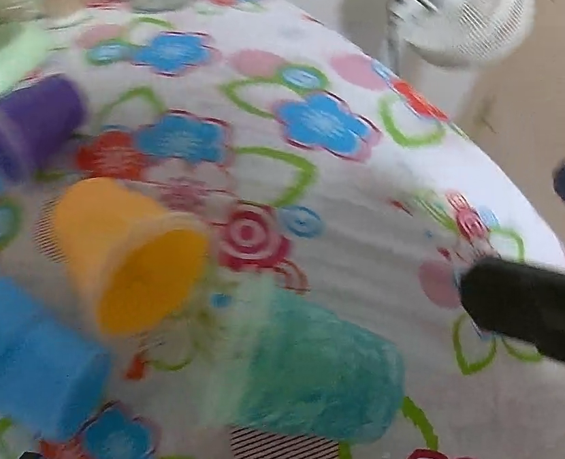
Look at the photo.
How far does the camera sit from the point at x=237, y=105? 33.7 centimeters.
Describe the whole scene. Several colourful cups lie on a white cloth printed with bright flowers, leaves and circles. A dark gripper part reaches in from the right edge. Behind the cloth, part of a white fan can be seen near the top.
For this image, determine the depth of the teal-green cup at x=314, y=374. 15.4 centimeters.
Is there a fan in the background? Yes, a white one.
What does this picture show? It shows colourful cups lying on a flower-patterned cloth, with a dark gripper part at the right.
